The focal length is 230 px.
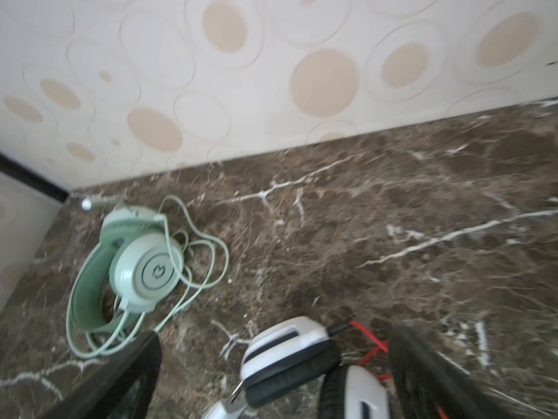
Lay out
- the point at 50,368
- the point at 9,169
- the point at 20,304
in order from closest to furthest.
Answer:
the point at 50,368 < the point at 20,304 < the point at 9,169

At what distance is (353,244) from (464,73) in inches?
10.54

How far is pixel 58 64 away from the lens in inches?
14.26

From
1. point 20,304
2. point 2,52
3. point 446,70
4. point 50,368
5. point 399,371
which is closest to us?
point 399,371

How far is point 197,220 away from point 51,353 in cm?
33.6

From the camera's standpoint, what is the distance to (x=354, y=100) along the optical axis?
373 mm

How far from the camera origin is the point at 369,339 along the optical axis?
0.899ft

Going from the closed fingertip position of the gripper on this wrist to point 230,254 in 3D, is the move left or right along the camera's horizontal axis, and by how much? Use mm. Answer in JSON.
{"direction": "left", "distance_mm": 78}

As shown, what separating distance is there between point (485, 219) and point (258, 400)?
320 millimetres

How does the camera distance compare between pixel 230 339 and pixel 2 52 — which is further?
pixel 2 52

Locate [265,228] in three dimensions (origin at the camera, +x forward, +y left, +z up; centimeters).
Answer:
(39.0, 2.3, -2.9)

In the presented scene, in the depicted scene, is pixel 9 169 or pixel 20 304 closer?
pixel 20 304

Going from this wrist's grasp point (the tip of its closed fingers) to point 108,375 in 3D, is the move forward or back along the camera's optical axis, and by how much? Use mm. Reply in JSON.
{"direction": "back", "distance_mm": 25}

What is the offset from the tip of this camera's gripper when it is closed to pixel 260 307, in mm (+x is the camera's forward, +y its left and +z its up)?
(237, 24, -80)

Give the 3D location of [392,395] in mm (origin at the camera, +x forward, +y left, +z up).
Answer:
(246, -117, -179)

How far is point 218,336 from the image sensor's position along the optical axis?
33.3 cm

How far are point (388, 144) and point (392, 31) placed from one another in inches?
5.85

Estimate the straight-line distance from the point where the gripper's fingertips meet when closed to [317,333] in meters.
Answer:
0.135

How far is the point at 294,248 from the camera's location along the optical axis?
0.357 metres

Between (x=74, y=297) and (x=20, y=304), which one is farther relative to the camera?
(x=20, y=304)

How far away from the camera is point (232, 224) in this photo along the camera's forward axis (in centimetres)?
41.5

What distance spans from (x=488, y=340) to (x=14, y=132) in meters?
0.871

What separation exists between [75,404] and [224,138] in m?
0.446

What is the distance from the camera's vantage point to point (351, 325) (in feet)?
0.849

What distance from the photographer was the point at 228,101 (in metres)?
0.395

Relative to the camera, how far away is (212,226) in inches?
16.83

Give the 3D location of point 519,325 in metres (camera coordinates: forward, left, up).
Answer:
(0.240, -0.240, -0.109)
